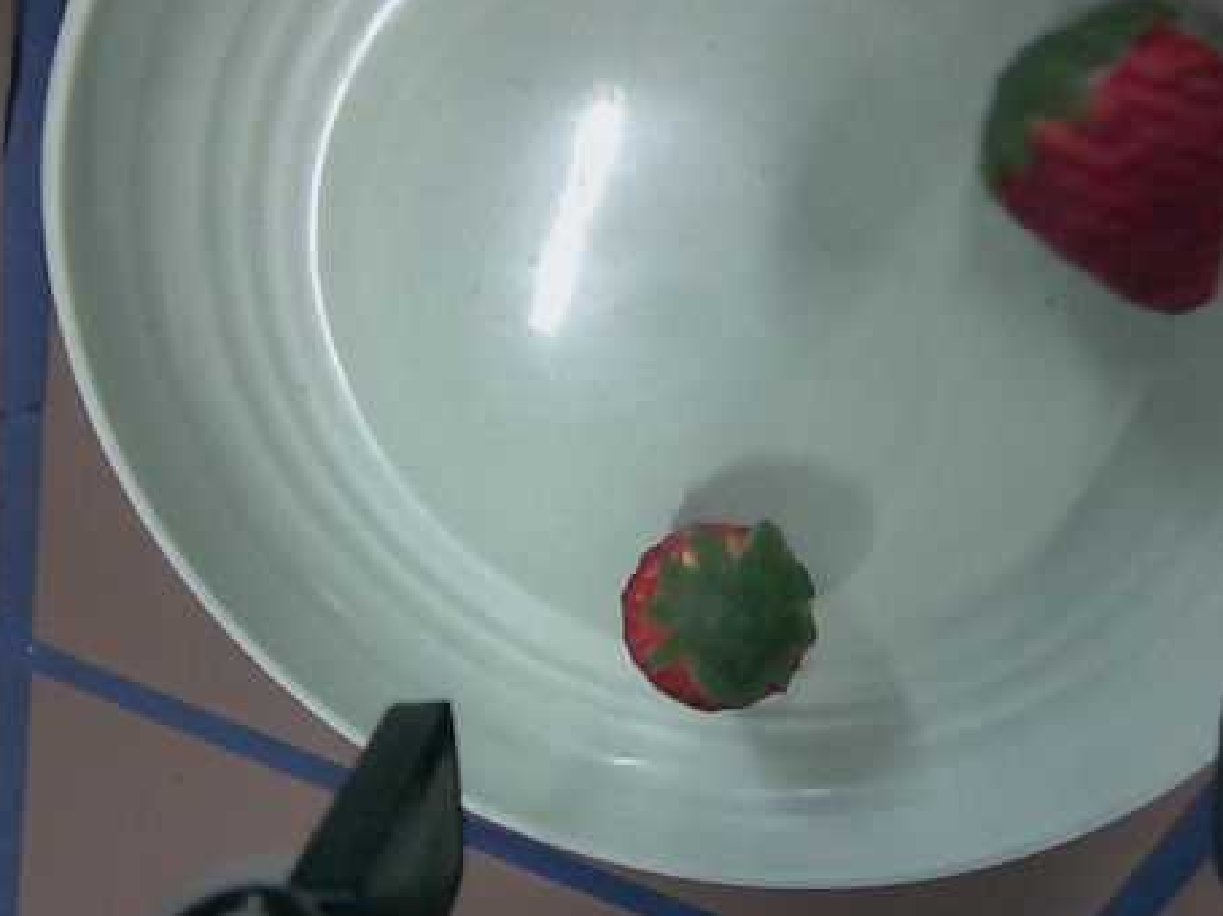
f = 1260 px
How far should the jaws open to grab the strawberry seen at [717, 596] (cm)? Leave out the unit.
2.9
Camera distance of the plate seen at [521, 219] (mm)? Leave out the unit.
192
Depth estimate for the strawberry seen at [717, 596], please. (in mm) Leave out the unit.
195
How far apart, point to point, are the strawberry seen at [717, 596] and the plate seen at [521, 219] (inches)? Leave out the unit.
2.6
